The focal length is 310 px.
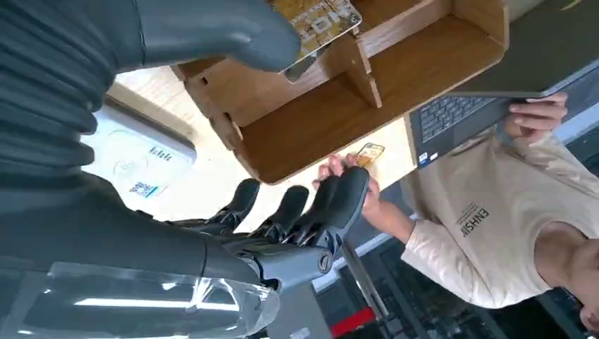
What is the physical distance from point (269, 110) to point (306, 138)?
4.7cm

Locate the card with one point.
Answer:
[315,20]

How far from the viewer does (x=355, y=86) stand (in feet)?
0.81

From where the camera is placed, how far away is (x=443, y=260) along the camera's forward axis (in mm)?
815

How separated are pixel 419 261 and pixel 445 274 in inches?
2.72

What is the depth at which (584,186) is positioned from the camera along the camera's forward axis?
0.76 m

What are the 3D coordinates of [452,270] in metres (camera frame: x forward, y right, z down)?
(0.804, 0.404, 0.263)

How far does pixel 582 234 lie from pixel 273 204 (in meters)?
0.73

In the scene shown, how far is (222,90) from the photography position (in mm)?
233

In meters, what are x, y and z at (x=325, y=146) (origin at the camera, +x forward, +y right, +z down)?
(0.230, 0.020, -0.019)

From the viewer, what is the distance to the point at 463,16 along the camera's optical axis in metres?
0.25

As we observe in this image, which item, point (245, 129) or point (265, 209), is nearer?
point (245, 129)

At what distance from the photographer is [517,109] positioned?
1.778ft

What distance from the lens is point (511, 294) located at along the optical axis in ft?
2.42

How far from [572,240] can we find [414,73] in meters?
0.73

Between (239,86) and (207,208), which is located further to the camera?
(207,208)

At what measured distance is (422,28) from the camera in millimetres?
258

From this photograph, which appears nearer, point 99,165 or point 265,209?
point 99,165
